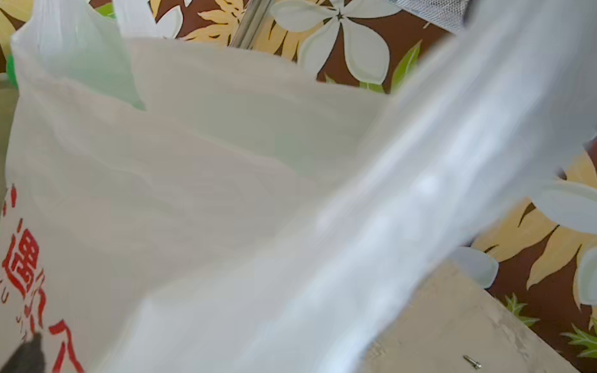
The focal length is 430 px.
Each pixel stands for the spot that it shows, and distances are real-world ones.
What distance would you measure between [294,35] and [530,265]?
1.678ft

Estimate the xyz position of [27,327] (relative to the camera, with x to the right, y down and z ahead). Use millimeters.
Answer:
(-78, 40, 115)

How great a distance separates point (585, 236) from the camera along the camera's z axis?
738 millimetres

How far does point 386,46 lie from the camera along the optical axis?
2.587 feet

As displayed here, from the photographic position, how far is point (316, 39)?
33.34 inches

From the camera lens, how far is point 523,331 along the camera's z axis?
0.719 metres

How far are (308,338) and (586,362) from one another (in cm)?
81.5

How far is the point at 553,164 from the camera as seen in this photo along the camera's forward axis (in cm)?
8.9

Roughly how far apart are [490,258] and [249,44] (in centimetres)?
55.4

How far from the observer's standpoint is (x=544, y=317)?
31.24 inches

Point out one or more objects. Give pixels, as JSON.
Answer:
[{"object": "taut handle", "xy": [490, 118]}]

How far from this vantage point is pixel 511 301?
810 millimetres

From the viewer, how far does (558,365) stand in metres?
0.704

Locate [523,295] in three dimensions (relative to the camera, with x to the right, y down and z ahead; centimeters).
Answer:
(31.1, 14.2, 79.9)
